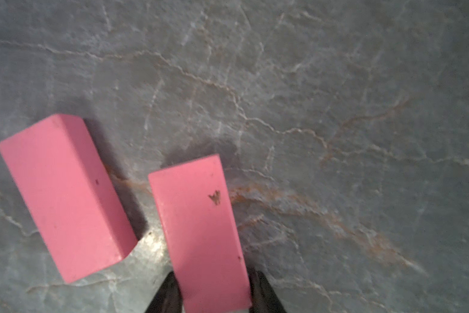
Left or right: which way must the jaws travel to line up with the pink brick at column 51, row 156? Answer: Left
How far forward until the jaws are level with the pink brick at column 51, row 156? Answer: Roughly 0.9 centimeters
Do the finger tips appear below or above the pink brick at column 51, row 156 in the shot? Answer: Below
